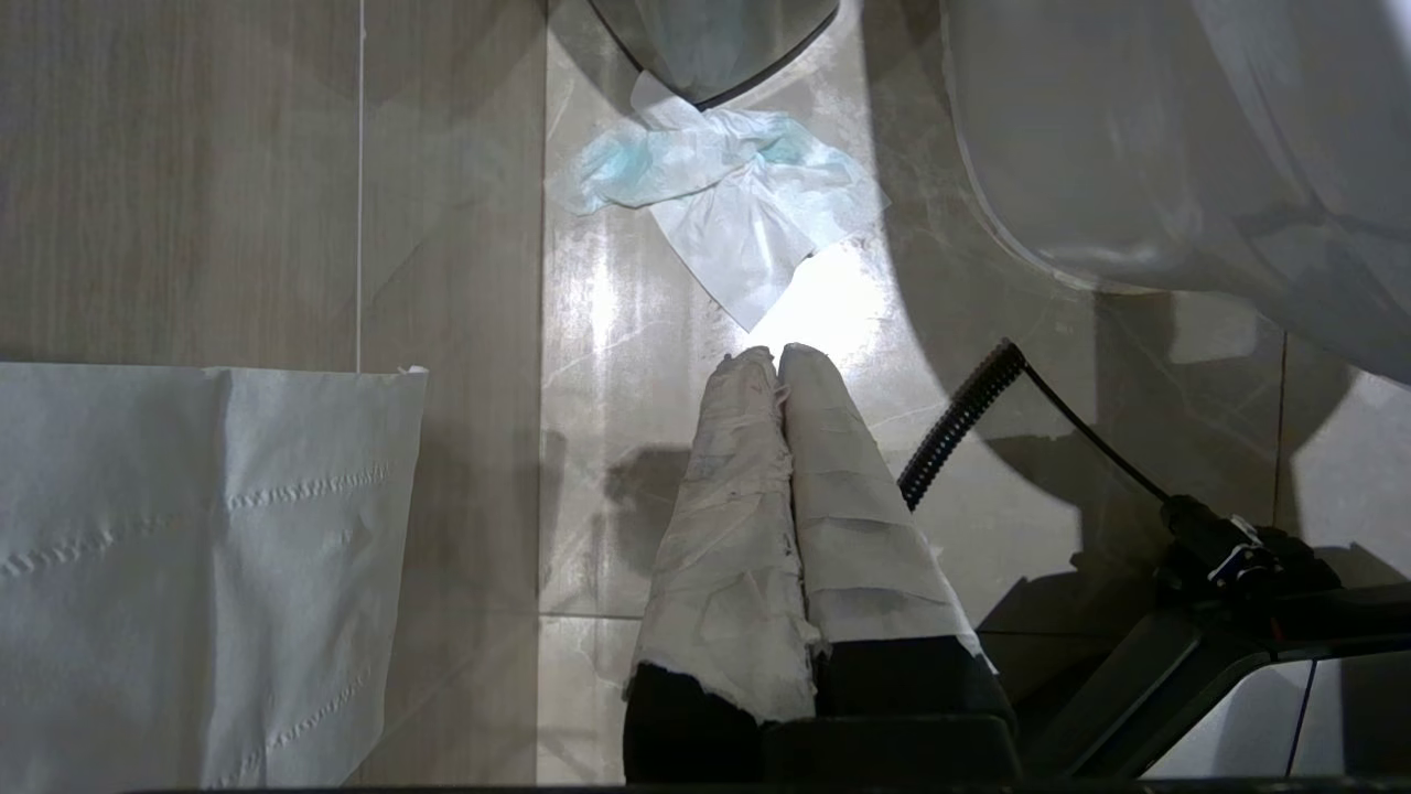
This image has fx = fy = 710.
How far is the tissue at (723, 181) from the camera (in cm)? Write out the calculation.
Real span ≈ 14.0 cm
Opposite edges: (676, 252), (770, 112)
Span in the image = √((770 − 676)² + (252 − 112)²) = 169 px
Distance from the camera = focal length × real span ÷ span in the image = 710 × 14.0 ÷ 169 = 58.8 cm
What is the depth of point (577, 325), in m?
0.608
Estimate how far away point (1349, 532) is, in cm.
58.6
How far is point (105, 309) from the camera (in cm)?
20.3
